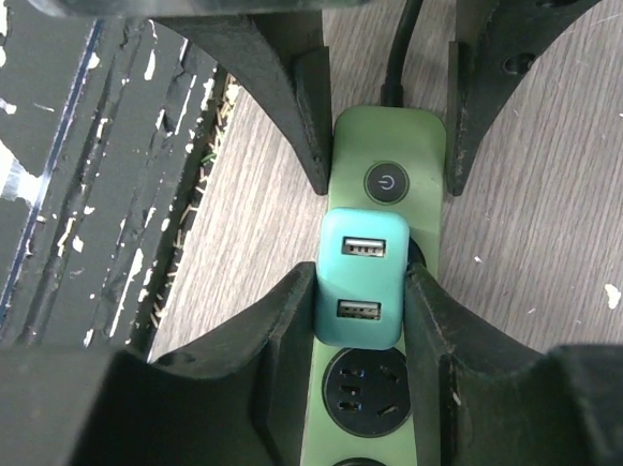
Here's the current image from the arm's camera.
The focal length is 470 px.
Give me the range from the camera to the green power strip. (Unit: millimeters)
approx. 183 mm
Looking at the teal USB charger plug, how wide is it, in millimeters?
approx. 24 mm
